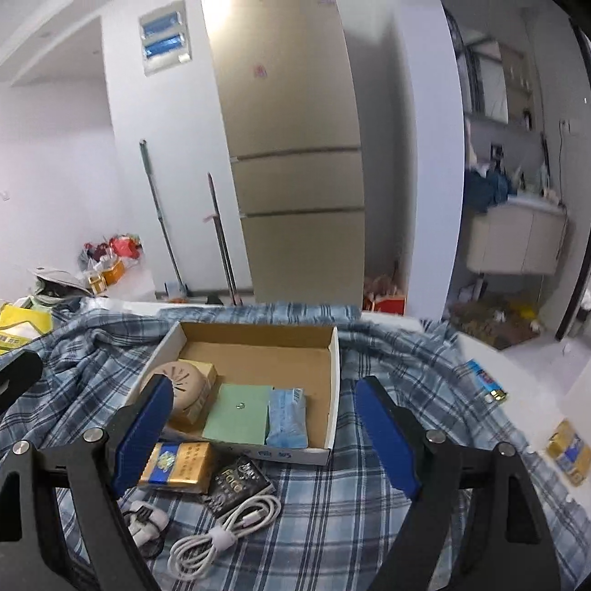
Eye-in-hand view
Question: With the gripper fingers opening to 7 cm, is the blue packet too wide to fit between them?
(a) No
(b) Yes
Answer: (a) No

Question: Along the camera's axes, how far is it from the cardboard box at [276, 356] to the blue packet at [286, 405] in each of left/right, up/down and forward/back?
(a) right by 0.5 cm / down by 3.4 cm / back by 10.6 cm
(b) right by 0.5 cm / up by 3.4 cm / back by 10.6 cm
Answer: (a) right by 0.5 cm / down by 3.4 cm / back by 10.6 cm

